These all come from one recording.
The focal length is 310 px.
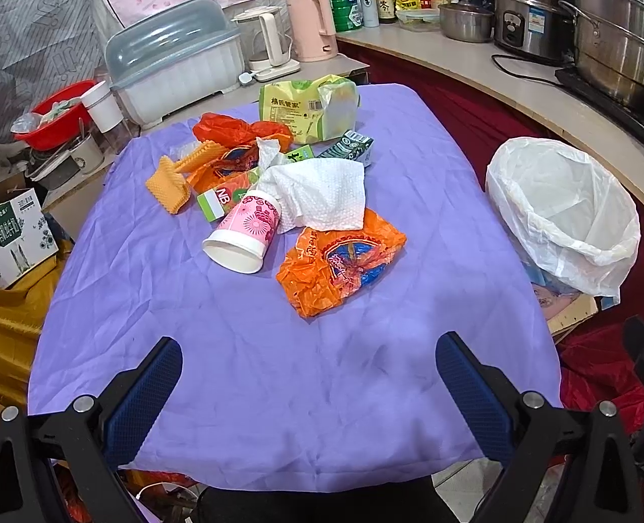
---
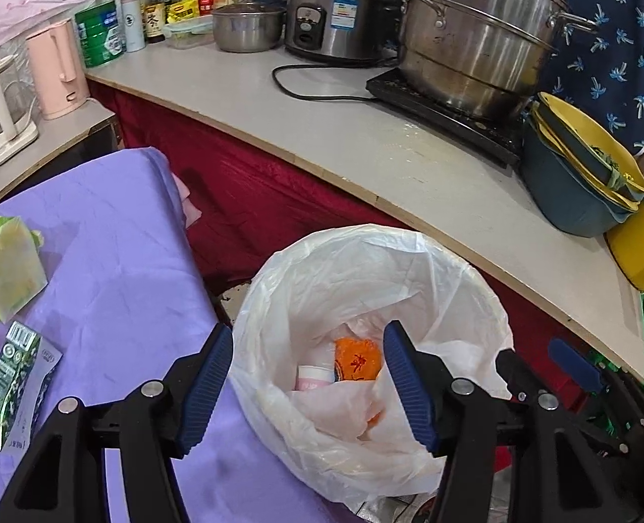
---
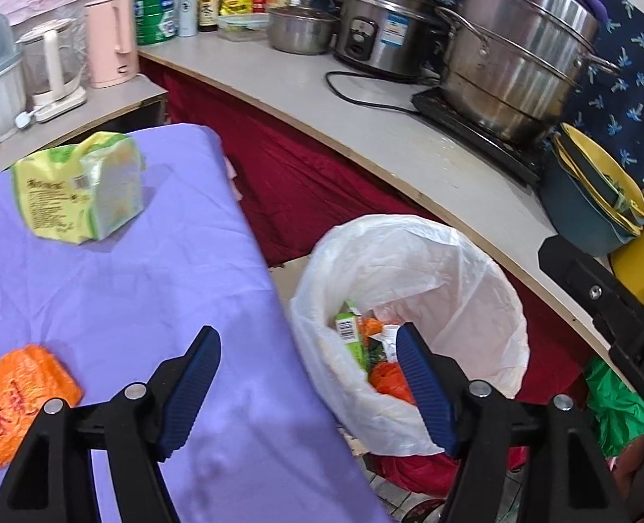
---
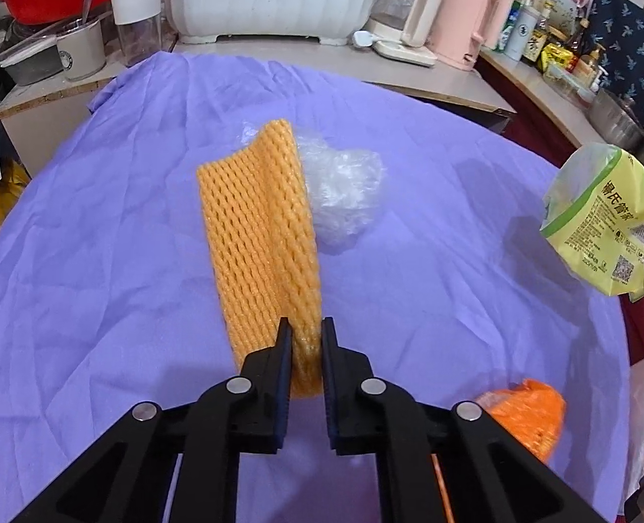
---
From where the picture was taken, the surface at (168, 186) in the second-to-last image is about 35 cm away.
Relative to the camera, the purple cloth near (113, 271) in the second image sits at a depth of 28 cm.
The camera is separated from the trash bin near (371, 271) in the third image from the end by 37 cm.
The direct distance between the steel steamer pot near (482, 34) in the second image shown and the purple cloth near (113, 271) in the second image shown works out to 55 cm.
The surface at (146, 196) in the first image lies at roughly 47 cm from the camera.
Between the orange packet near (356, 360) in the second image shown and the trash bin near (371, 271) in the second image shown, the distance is 14 cm.
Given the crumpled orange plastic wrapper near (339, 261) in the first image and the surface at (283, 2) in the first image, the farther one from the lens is the surface at (283, 2) in the first image.
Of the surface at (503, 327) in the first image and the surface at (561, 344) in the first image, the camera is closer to the surface at (503, 327) in the first image.
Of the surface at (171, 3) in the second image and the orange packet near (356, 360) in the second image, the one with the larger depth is the surface at (171, 3) in the second image.
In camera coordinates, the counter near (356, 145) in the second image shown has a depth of 40 cm.
